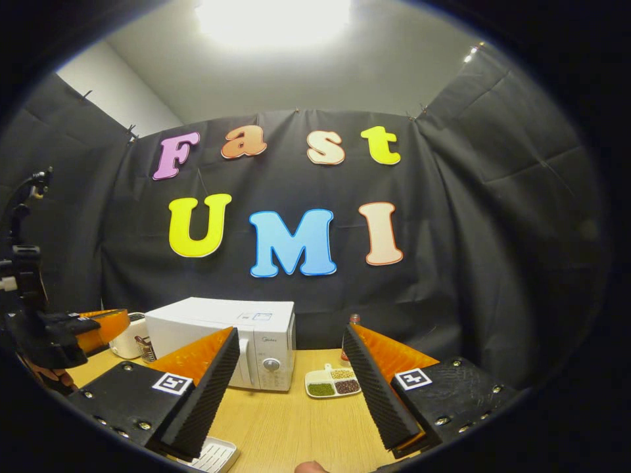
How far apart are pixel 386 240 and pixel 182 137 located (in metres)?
1.22

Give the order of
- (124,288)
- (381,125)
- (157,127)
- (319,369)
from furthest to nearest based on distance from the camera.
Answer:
(157,127) > (381,125) > (124,288) > (319,369)

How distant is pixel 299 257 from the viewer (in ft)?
2.74

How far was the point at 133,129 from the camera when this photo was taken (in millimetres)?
890

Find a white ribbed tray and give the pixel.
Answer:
(213, 456)

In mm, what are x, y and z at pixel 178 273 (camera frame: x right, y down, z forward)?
(-600, 187, 777)

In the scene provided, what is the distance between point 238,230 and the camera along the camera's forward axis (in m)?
0.83

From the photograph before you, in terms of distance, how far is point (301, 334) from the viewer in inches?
30.13

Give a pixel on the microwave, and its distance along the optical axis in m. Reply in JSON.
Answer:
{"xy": [219, 318], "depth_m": 0.474}

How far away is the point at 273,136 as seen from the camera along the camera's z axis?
36.52 inches

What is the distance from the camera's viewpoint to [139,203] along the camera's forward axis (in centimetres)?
80.3

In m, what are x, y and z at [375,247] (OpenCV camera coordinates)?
(0.251, 0.050, 0.853)

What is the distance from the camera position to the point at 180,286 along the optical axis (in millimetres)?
765

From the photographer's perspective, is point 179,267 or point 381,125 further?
point 381,125

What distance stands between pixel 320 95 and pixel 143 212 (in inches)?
85.34

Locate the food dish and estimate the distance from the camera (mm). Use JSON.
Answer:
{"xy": [332, 382], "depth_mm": 454}

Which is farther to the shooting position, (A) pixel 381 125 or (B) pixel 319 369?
(A) pixel 381 125

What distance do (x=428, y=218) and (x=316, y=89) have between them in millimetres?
1969

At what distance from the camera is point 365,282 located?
0.82 m

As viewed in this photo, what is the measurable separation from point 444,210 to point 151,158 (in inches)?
60.76
